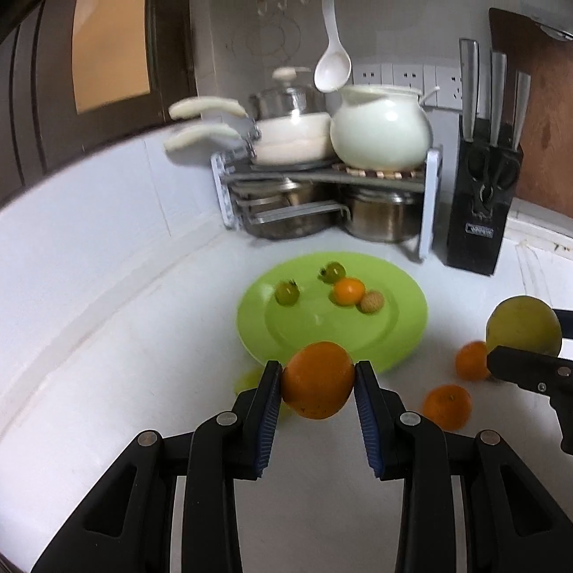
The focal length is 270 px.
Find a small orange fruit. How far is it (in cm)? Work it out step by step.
Location: (319, 374)
Edge pixels: (294, 409), (344, 349)
Span in pixels = sqrt((344 - 294)^2 + (409 - 349)^2) = 78 px
Real span: about 3.3 cm
Distance from the camera = focal length * real span / span in pixels = 270 * 3.3 / 78 = 11.4 cm
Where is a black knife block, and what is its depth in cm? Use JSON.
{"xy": [476, 233], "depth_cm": 33.9}
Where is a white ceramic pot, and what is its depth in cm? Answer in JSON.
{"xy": [381, 128], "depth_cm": 29.5}
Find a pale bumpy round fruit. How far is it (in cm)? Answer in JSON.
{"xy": [525, 323], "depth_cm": 11.3}
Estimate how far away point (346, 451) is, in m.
0.20
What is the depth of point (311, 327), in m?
0.30
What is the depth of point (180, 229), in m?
0.46
